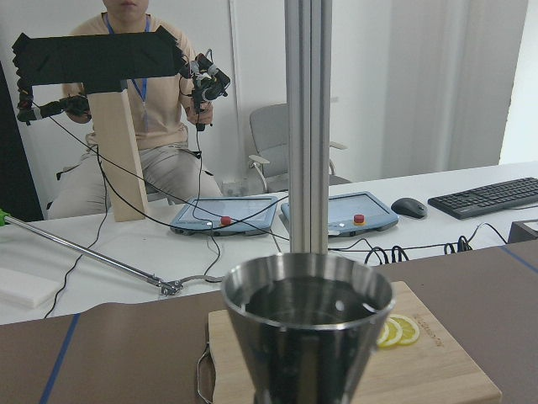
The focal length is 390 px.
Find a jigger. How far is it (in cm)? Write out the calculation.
Location: (287, 341)
Edges: (234, 328), (381, 328)
Size in pixels = 381 - 234 = 147 px
Real size: about 8.8 cm
Distance from the camera = focal length * real size / size in pixels = 390 * 8.8 / 147 = 23.3 cm
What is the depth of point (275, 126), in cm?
242.8
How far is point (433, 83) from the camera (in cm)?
252.3
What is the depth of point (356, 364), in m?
0.23
